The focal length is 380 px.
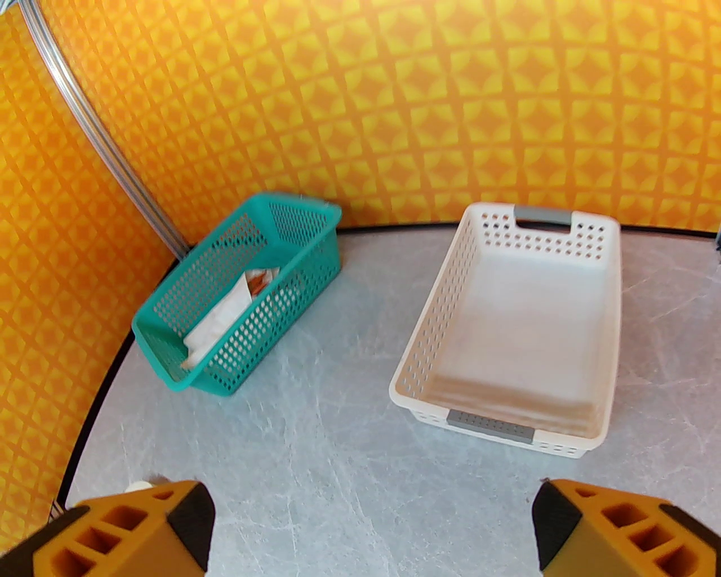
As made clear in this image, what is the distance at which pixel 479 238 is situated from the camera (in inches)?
20.03

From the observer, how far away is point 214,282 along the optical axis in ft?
2.192

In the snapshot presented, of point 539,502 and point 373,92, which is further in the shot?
point 373,92

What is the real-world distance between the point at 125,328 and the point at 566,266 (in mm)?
908

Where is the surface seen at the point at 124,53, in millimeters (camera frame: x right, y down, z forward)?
(-456, -486, 454)

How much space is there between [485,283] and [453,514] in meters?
0.299

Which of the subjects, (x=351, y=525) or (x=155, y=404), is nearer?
(x=351, y=525)

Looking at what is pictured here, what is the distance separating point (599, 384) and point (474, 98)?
381 mm

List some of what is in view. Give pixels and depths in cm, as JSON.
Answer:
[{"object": "white basket", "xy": [434, 316], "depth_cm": 41.6}]

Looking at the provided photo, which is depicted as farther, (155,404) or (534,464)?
(155,404)

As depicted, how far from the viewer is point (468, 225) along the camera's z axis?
18.96 inches

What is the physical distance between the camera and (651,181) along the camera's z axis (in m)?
0.402

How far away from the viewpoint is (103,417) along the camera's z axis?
1.990ft

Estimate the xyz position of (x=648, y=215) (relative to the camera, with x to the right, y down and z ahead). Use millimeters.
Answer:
(441, -148, 445)

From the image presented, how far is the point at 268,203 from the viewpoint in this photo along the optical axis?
2.188 feet

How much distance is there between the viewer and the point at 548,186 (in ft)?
1.606

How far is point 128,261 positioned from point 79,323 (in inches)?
7.86

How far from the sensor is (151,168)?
0.697 meters
